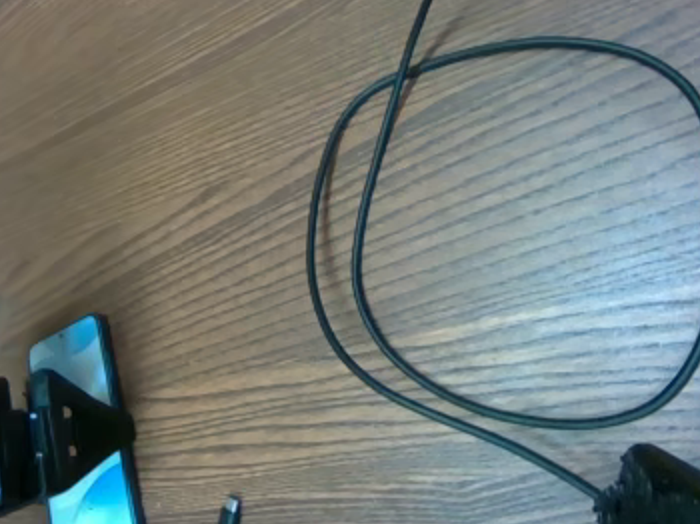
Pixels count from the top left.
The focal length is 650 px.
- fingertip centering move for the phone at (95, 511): 0.132 m to the left and 0.252 m down
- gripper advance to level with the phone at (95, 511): 0.223 m
